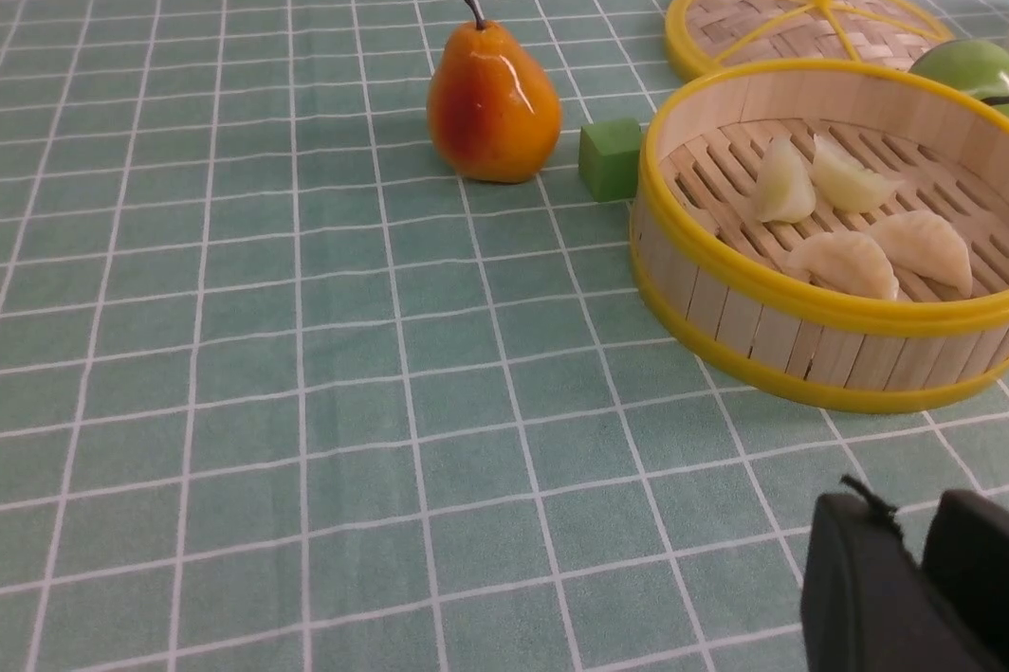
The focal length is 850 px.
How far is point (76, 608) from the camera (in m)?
0.33
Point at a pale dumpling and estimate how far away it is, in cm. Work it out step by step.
Pixel: (855, 190)
Opposite edges: (812, 161), (883, 203)
Span in the image = √((883 - 812)² + (203 - 161)²) = 82 px
Physical span ≈ 4.5 cm
Distance = focal length · physical span / span in the image = 850 · 4.5 / 82 = 46.6 cm
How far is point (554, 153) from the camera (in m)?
0.56
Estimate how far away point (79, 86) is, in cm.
58.1
